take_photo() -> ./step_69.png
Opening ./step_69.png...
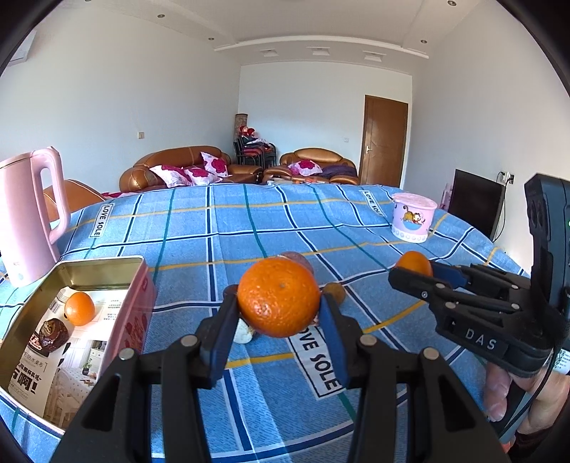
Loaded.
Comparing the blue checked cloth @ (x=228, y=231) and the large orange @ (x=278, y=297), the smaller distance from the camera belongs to the large orange.
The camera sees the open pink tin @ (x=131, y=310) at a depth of 0.15 metres.
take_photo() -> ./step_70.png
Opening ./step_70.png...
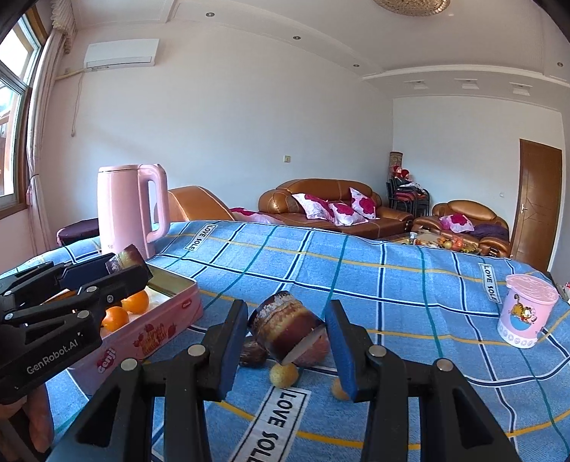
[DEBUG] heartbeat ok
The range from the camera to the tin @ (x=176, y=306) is 0.24 metres.
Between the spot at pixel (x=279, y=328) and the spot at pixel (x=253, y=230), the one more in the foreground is the spot at pixel (x=279, y=328).
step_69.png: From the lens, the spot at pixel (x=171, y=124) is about 2.48 metres away.
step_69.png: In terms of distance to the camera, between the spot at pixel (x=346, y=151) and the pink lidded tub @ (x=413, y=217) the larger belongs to the spot at pixel (x=346, y=151).
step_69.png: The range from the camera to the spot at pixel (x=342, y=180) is 3.14 metres.
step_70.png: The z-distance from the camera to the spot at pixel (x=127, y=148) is 1.81 metres.
